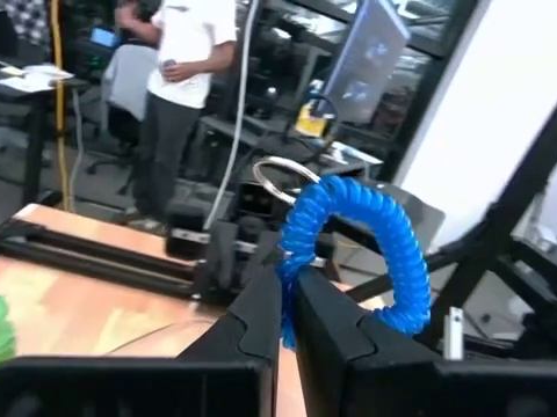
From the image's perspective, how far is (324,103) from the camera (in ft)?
3.61

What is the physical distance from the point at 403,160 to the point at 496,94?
0.84 meters

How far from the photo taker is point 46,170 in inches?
92.76

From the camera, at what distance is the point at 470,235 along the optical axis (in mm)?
603

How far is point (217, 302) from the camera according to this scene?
0.60 m

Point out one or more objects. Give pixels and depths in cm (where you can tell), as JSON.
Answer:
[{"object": "metal ring", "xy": [282, 177]}, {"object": "blue coil", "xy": [288, 269], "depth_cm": 9.6}, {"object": "bright blue spring keychain", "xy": [367, 248]}]

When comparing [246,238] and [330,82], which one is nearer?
[246,238]

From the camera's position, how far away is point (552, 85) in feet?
9.31

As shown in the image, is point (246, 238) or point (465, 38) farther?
point (465, 38)

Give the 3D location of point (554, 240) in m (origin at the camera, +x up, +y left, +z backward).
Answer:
(-0.212, -1.816, -2.615)

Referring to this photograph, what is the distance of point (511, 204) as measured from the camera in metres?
0.58

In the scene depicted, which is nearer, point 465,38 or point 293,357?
point 293,357

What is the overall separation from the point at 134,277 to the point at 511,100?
321.8 cm

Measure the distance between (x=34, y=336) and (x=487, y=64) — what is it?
11.213ft

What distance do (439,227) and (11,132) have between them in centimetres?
297.2

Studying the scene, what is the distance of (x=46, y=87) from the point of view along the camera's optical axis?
170.2 centimetres

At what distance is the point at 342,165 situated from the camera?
4.144ft

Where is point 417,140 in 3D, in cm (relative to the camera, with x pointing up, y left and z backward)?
(57.7, -117.1, -329.7)
